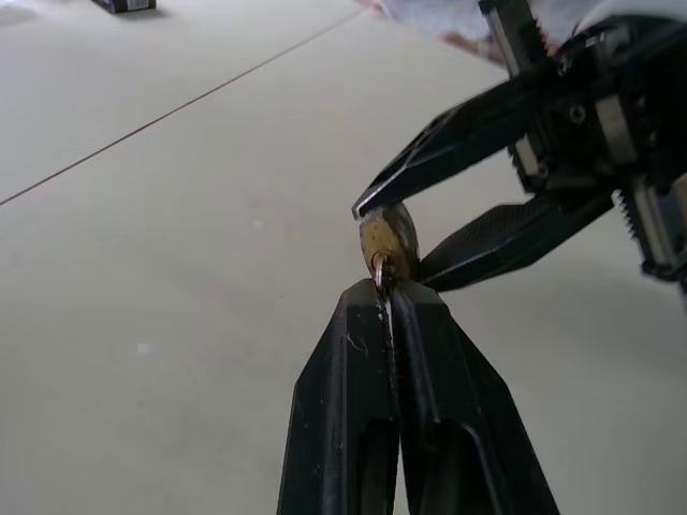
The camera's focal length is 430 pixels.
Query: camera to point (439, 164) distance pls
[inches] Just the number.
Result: 4.2
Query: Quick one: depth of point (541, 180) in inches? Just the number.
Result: 5.6
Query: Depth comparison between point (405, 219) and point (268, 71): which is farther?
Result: point (268, 71)
